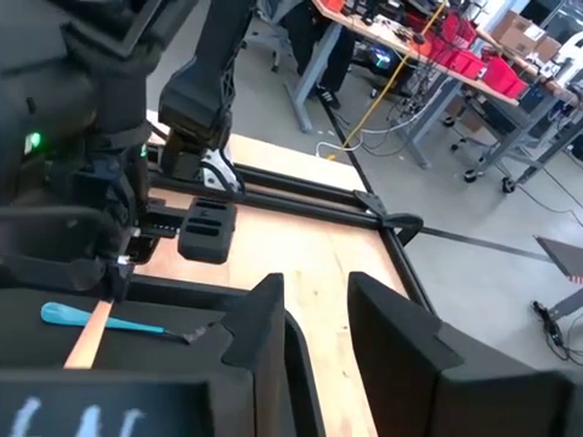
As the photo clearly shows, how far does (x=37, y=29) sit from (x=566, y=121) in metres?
3.967

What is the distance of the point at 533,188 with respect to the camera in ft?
13.435

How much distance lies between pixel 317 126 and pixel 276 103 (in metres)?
0.334

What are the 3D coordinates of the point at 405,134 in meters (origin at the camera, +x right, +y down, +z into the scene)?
(0.957, -0.713, 3.366)

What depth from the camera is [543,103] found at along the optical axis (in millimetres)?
2982

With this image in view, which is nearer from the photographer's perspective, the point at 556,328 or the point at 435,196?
the point at 556,328

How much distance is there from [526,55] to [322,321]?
3615mm

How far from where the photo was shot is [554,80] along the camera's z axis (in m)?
2.888

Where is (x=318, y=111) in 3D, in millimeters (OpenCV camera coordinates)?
(204, -813, 2992)

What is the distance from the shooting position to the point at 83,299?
0.371 metres

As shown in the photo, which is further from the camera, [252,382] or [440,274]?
[440,274]

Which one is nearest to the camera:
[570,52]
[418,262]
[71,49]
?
[71,49]

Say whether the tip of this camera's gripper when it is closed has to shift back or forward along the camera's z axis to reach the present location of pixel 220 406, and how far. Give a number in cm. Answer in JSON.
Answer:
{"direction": "back", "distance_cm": 6.9}

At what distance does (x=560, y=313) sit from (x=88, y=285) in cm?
281.6

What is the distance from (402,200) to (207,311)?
2.368 metres

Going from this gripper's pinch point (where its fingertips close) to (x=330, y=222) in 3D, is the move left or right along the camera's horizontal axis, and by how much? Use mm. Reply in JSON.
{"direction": "right", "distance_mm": 58}

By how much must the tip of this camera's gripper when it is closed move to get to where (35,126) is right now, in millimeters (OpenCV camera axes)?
(-110, -56, 46)

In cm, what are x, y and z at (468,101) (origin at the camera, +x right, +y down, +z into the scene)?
(162.1, -107.7, 367.0)

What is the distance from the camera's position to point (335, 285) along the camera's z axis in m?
0.550

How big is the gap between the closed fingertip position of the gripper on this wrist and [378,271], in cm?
52.9

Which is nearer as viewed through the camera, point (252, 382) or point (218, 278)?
point (252, 382)

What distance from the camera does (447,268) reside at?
7.566ft

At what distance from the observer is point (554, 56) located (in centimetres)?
287.3

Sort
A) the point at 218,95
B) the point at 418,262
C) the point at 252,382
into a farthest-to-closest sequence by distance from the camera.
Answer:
1. the point at 418,262
2. the point at 218,95
3. the point at 252,382

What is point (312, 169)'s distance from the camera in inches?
28.72

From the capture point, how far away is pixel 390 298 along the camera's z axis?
88mm

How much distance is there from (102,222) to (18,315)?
0.663 feet
